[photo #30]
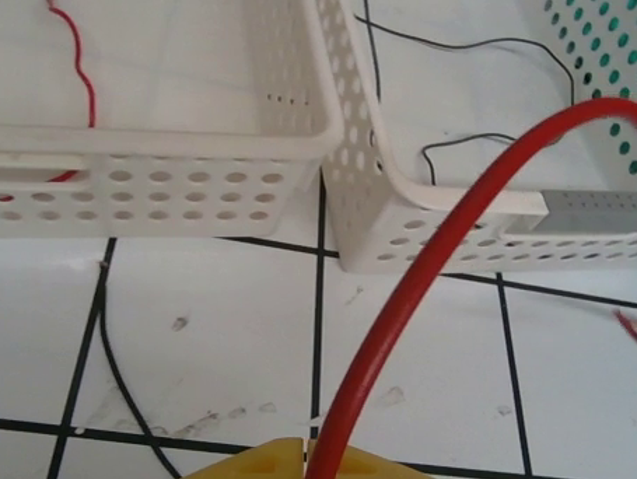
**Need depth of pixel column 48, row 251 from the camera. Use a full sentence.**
Pixel column 48, row 251 is at a depth of 23.9 cm.

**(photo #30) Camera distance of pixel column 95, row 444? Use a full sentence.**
Pixel column 95, row 444 has a depth from the camera of 20.5 cm.

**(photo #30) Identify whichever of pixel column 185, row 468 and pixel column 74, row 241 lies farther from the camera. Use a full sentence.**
Measured from the camera, the farther of pixel column 185, row 468 and pixel column 74, row 241 is pixel column 74, row 241.

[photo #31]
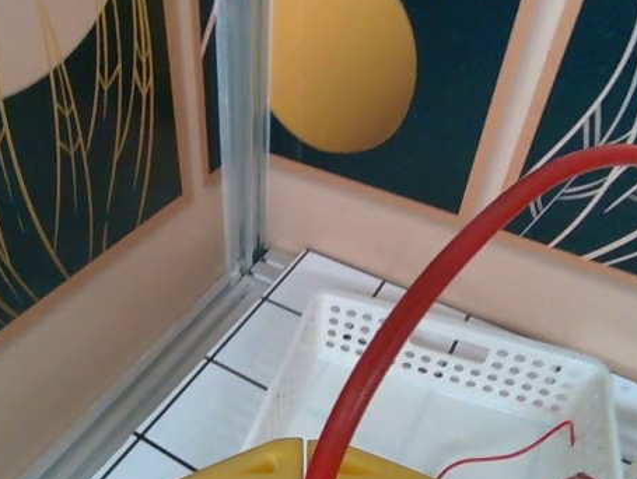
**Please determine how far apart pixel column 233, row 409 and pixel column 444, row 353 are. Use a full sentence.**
A straight line from pixel column 233, row 409 to pixel column 444, row 353 would be 19.4 cm long.

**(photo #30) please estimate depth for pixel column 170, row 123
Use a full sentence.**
Pixel column 170, row 123 is at a depth of 29.2 cm.

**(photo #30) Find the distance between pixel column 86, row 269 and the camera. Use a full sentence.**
Pixel column 86, row 269 sits 24.0 cm from the camera.

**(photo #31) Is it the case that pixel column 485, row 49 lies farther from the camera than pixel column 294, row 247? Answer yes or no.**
no

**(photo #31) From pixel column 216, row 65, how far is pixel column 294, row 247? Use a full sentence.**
In the real scene, pixel column 216, row 65 and pixel column 294, row 247 are separated by 23.9 cm, point to point.

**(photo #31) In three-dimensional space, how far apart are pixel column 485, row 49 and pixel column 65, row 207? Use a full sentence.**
The direct distance between pixel column 485, row 49 and pixel column 65, row 207 works out to 35.7 cm.

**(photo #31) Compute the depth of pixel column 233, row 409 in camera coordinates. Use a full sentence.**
In camera coordinates, pixel column 233, row 409 has a depth of 48.6 cm.

